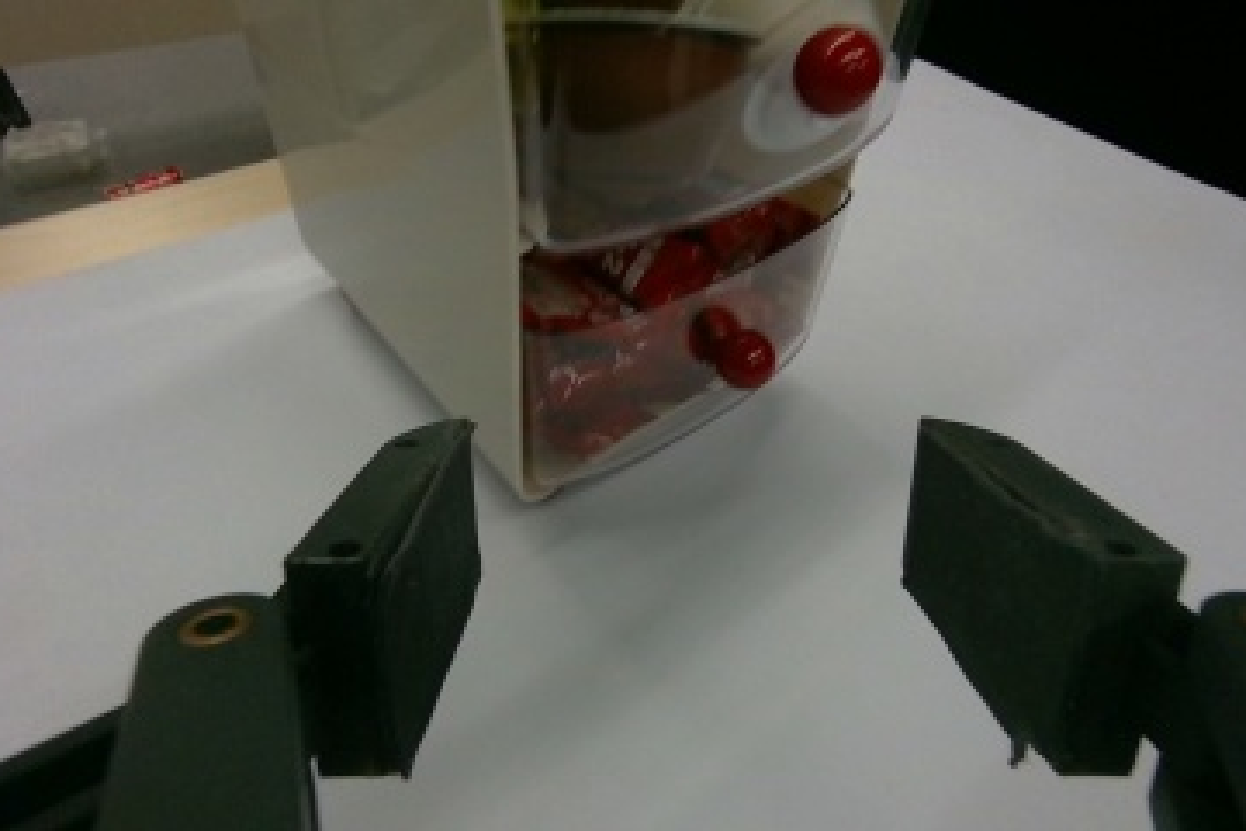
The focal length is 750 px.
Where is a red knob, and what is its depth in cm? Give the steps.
Pixel: (839, 70)
Endpoints: (794, 72), (880, 72)
Apparent span = 880 − 794 = 86 px
True span ≈ 1.8 cm
Depth = focal length × true span / apparent span = 750 × 1.8 / 86 = 15.7 cm
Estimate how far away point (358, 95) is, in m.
0.189
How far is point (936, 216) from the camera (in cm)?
38.8
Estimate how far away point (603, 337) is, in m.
0.191
